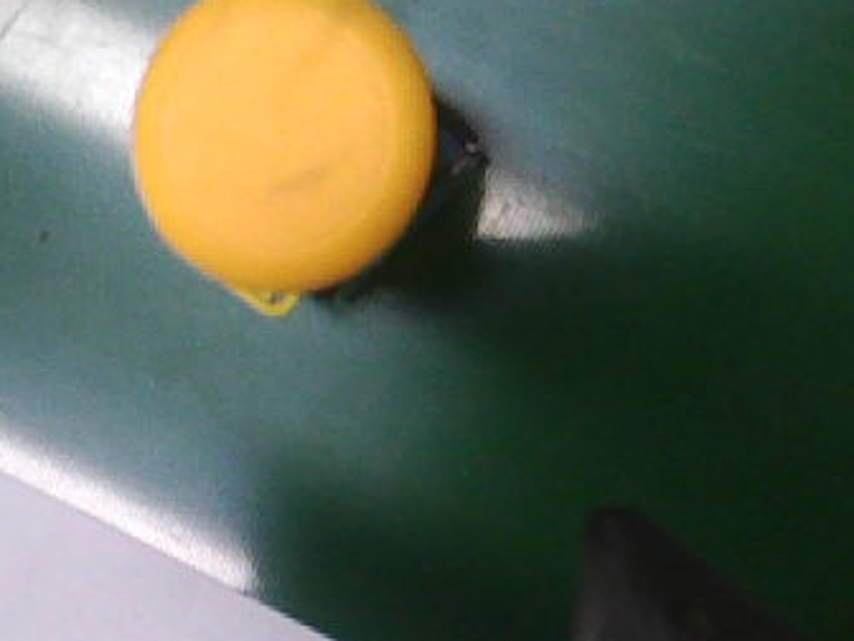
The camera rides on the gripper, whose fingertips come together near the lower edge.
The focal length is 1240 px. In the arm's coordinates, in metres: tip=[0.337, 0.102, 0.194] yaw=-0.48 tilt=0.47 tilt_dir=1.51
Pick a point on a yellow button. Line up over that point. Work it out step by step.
Yellow button: pixel (285, 108)
Going straight down, the gripper lands at: (392, 504)
Gap right in the picture ≈ -0.001 m
Gap up in the picture ≈ 0.054 m
Picture right, in the arm's axes = (cos(yaw), sin(yaw)) = (cos(-0.48), sin(-0.48)) = (0.887, -0.462)
Picture up, in the arm's axes = (-sin(yaw), cos(yaw)) = (0.462, 0.887)
Move = gap right · picture right + gap up · picture up = -0.001 · (0.887, -0.462) + 0.054 · (0.462, 0.887) = (0.024, 0.048) m
Target = tip + move = (0.337, 0.102) + (0.024, 0.048) = (0.361, 0.150) m
Distance to move = √(0.024² + 0.048²) = 0.054 m
Lined up before moving (within 0.02 m)? 0.054 ≥ 0.02, so no
